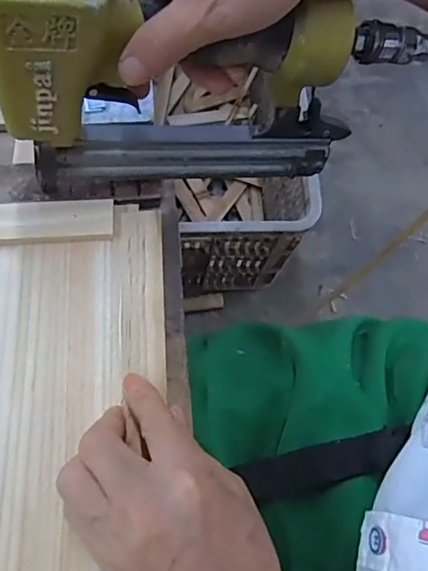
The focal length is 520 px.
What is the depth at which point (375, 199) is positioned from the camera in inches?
46.61

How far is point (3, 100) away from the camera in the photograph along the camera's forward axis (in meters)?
0.250

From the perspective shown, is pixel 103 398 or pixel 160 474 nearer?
pixel 160 474

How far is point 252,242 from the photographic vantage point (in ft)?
2.812

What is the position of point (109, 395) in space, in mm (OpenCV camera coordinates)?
(-65, 66, 316)

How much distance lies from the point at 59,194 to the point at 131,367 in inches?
5.29

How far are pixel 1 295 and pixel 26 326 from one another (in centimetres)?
2.7

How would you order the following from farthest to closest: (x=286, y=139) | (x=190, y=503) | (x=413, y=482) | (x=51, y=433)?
(x=286, y=139)
(x=51, y=433)
(x=413, y=482)
(x=190, y=503)

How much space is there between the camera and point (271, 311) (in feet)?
3.560

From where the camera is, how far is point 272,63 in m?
0.281

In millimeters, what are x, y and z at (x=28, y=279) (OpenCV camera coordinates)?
(-124, -4, 333)

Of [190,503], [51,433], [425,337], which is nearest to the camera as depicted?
[190,503]

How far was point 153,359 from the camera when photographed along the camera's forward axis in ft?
1.033

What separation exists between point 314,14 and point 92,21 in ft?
0.387

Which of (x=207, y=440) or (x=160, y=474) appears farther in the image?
(x=207, y=440)

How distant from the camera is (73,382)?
12.62 inches

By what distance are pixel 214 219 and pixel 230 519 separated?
0.568 m

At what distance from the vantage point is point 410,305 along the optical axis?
1118 millimetres

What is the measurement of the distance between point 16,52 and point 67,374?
0.189 m

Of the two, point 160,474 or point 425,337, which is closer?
point 160,474

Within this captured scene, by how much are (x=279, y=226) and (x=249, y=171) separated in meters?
0.428

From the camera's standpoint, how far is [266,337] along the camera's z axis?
1.396ft

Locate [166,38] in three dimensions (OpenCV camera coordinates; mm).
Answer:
(-23, -117, 237)
